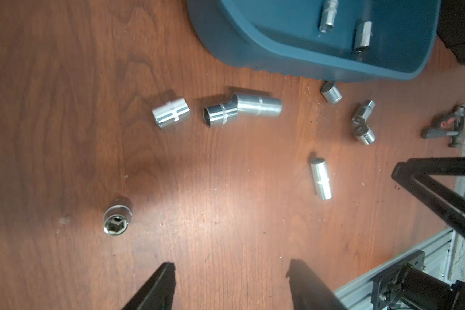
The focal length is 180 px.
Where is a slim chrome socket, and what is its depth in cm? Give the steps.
Position in the image: (318, 165)
Opposite edges: (317, 158), (325, 199)
Size in pixels = √((325 − 317)² + (199 − 158)²) = 42 px
Physical size ≈ 5.2 cm
Depth = focal length × physical size / size in pixels = 180 × 5.2 / 42 = 22.3 cm
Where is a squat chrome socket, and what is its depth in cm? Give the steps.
Position in the image: (329, 90)
Opposite edges: (324, 83), (337, 102)
Size in pixels = √((337 − 324)² + (102 − 83)²) = 23 px
Physical size ≈ 2.6 cm
Depth = focal length × physical size / size in pixels = 180 × 2.6 / 23 = 20.3 cm
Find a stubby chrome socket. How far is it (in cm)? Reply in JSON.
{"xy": [119, 213], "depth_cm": 11.7}
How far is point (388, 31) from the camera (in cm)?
20.8
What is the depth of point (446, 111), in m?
0.39
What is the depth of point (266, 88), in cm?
18.0
